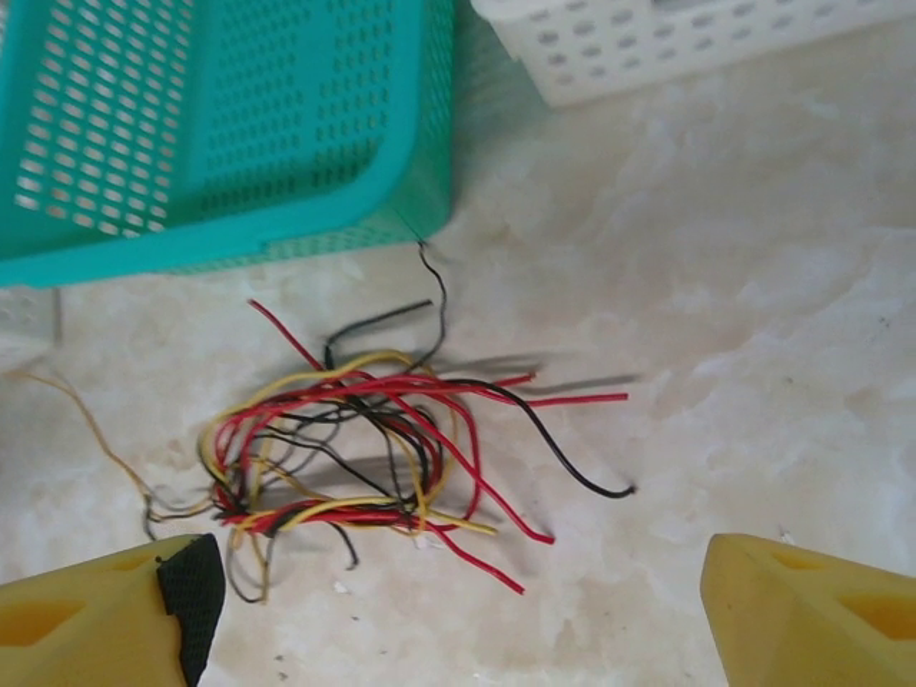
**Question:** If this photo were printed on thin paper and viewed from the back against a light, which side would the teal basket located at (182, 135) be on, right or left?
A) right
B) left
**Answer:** A

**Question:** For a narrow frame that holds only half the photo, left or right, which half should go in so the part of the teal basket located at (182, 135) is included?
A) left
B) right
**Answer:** A

